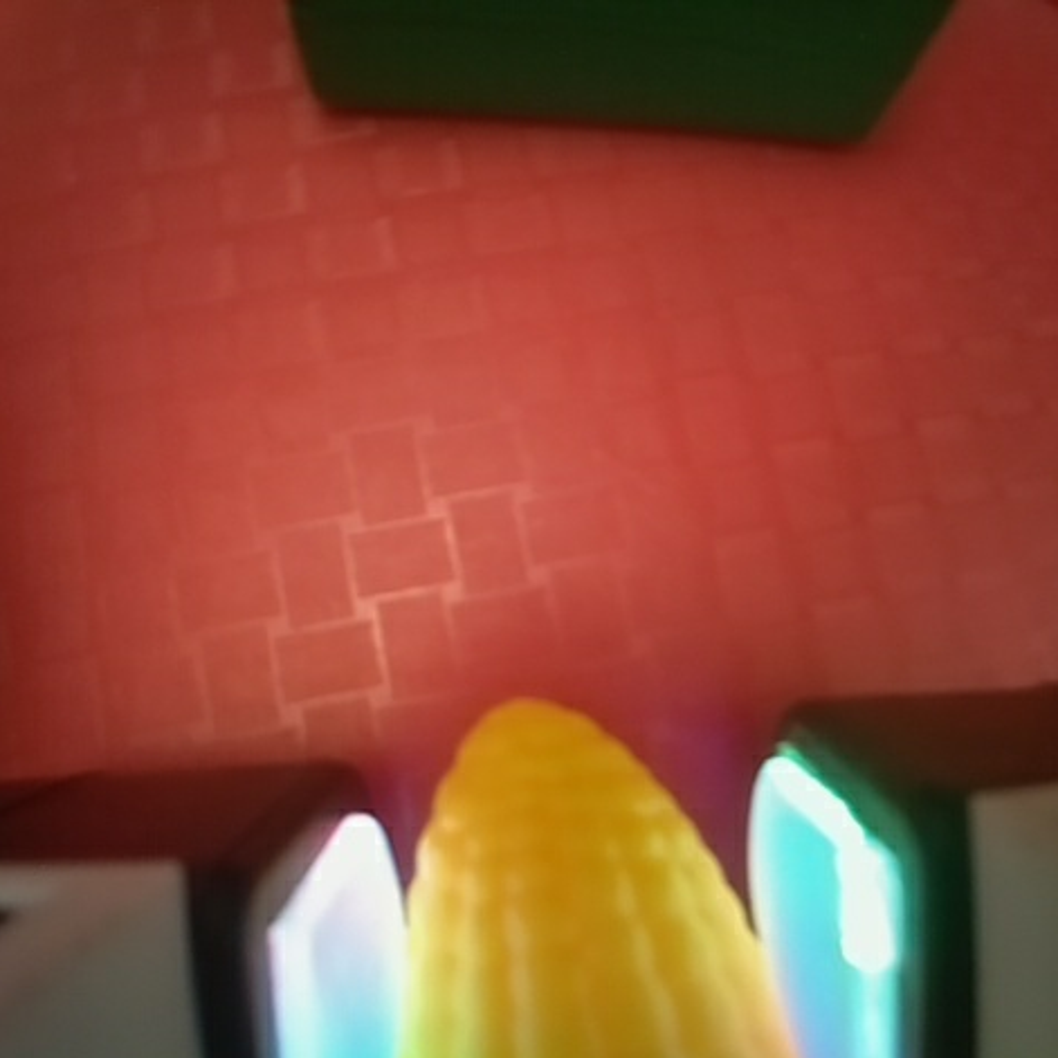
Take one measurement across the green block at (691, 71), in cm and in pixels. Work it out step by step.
True span ≈ 6.1 cm
Opposite edges: (306, 71), (910, 71)
Span in the image = 910 − 306 = 604 px
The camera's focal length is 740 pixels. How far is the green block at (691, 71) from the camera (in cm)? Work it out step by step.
Distance = focal length × true span ÷ span in the image = 740 × 6.1 ÷ 604 = 7.5 cm
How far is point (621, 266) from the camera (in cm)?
7.9
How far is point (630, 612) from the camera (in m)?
0.074
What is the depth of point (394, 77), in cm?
7.3
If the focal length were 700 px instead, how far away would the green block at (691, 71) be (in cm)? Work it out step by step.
Distance = focal length × true span ÷ span in the image = 700 × 6.1 ÷ 604 = 7.1 cm
